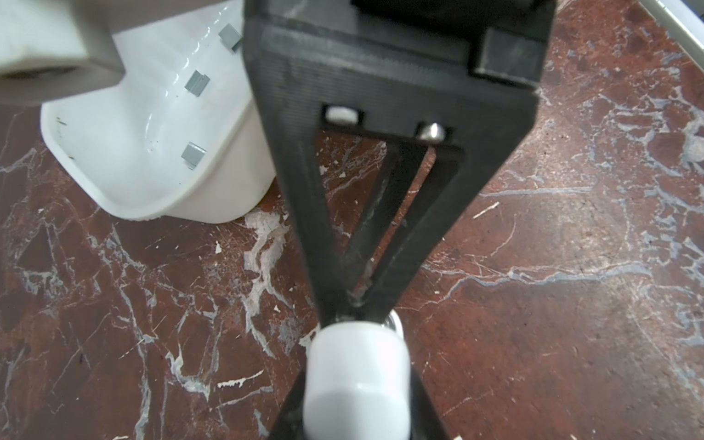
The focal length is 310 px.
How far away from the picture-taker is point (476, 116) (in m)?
0.068

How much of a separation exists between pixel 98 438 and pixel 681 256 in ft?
1.125

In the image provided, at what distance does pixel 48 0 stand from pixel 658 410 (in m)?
0.232

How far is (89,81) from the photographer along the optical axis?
83 millimetres

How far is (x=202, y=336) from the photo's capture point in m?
0.205

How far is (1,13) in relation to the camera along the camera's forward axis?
6.2 cm

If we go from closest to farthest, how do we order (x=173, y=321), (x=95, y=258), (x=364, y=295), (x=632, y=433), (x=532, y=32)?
(x=532, y=32) < (x=364, y=295) < (x=632, y=433) < (x=173, y=321) < (x=95, y=258)

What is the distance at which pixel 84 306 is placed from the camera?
9.61 inches

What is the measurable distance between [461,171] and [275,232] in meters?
0.151

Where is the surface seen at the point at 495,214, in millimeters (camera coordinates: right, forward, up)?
(77, 163, 3)

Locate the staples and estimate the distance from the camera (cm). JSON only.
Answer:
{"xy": [196, 82], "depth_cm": 25.7}

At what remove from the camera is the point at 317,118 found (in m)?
0.064

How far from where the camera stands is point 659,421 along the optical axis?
0.126 metres

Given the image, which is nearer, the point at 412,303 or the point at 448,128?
the point at 448,128

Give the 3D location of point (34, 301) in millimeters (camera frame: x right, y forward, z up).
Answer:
(-259, 263, -62)

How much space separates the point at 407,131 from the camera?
0.226ft

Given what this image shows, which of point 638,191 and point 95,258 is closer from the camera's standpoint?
point 638,191

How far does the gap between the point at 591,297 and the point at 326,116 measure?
15.0 cm

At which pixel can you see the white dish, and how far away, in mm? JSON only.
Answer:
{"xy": [150, 206], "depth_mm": 154}
